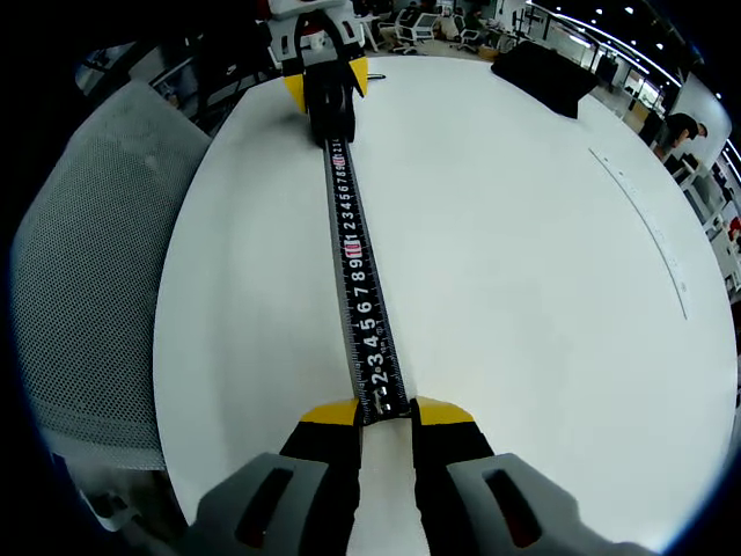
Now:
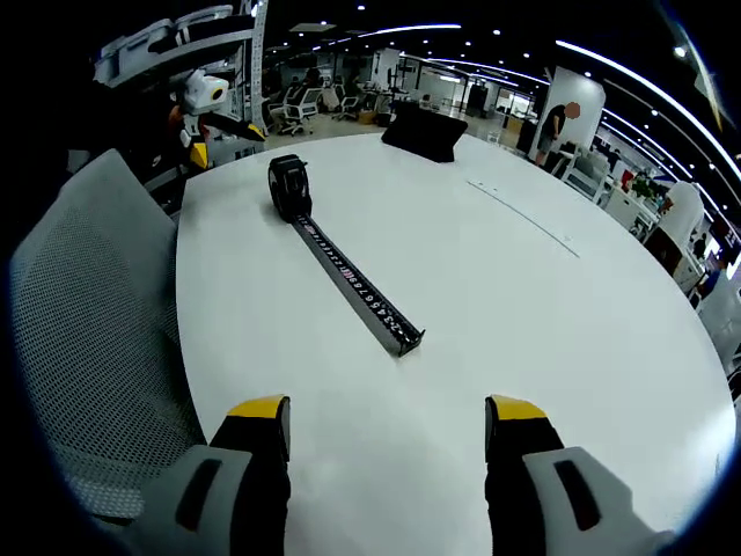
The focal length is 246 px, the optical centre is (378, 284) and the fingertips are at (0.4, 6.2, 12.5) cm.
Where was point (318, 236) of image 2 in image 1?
[345, 175]
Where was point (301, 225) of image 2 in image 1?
[331, 154]
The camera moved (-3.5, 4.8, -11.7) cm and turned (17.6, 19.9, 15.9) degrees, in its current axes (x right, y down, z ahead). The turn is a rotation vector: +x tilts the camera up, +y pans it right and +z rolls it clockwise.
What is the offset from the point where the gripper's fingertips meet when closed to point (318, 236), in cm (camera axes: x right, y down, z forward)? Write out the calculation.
Match in image 1: (345, 175)
Lens distortion: small
With the camera's turn undone = (345, 175) rotated by (-17.6, -19.9, -15.9) degrees = (236, 274)
Shift in x = 236 − 318 = -82 px
Pixels from centre = 236 − 378 = -142 px
Depth = (focal length × move right − pixels from centre × move ahead) ÷ shift = (246 × (-3.5) − (-142) × (-11.7)) ÷ (-82) = (-861 − 1661.4) ÷ (-82) = -2522.4 ÷ (-82) = 30.8 cm
Right of the camera ≈ -7.7 cm
Down from the camera ≈ -6.2 cm
From the fingertips = (right, down, depth) − fingertips = (-7.7, -6.2, 30.8) − (0.4, 6.2, 12.5) = (-8.1, -12.4, 18.3) cm
Between the fingers? no
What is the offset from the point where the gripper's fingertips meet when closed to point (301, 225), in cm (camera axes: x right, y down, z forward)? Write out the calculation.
Match in image 1: (331, 154)
Lens distortion: significant, but it mostly cancels in the depth
With the camera's turn undone = (331, 154) rotated by (-17.6, -19.9, -15.9) degrees = (216, 257)
Shift in x = 216 − 301 = -85 px
Pixels from centre = 216 − 378 = -162 px
Depth = (focal length × move right − pixels from centre × move ahead) ÷ shift = (246 × (-3.5) − (-162) × (-11.7)) ÷ (-85) = (-861 − 1895.4) ÷ (-85) = -2756.4 ÷ (-85) = 32.4 cm
Right of the camera ≈ -10.8 cm
Down from the camera ≈ -8.3 cm
From the fingertips = (right, down, depth) − fingertips = (-10.8, -8.3, 32.4) − (0.4, 6.2, 12.5) = (-11.2, -14.5, 19.9) cm
Between the fingers? no
